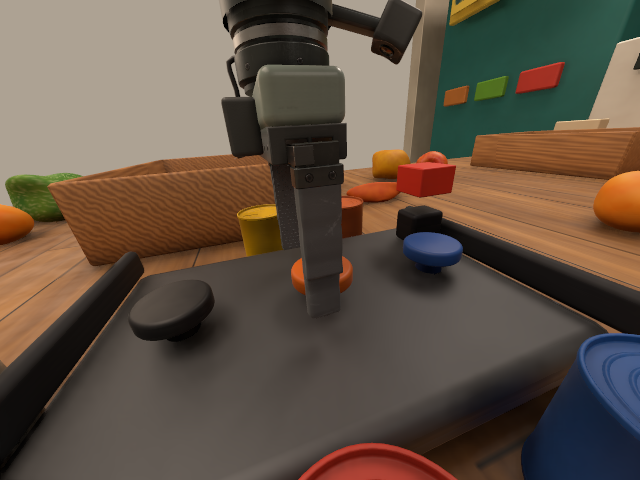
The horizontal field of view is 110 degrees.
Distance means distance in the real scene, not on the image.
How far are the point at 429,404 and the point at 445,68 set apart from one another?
14.370 feet

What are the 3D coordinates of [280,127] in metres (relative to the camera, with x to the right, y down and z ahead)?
(-0.021, -0.060, 0.122)

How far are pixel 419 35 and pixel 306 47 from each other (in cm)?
514.8

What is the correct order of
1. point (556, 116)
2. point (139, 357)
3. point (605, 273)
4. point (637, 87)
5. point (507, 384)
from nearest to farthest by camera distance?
point (507, 384) → point (139, 357) → point (605, 273) → point (637, 87) → point (556, 116)

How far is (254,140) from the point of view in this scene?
15.5cm

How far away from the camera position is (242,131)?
5.94 inches

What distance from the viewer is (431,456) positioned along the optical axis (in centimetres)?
14.6

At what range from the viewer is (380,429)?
124 mm

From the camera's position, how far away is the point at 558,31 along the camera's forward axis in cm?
209.2

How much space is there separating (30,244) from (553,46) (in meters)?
3.791

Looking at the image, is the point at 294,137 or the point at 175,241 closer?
the point at 294,137

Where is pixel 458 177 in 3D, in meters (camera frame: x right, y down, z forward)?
(0.589, -0.266, 0.963)

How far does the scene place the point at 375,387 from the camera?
14.3 centimetres

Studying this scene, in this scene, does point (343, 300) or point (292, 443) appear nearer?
point (292, 443)

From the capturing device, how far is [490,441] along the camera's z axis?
15.1 cm

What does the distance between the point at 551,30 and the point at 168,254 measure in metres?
3.611

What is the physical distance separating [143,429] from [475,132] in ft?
12.798

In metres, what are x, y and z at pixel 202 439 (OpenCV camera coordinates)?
(-0.064, 0.109, 0.124)

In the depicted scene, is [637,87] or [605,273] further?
[637,87]

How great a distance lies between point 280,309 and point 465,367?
0.150 metres

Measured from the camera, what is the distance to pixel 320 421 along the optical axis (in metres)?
0.128

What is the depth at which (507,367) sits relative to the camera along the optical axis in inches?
5.96

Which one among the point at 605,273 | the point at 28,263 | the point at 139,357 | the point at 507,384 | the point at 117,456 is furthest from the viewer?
the point at 28,263
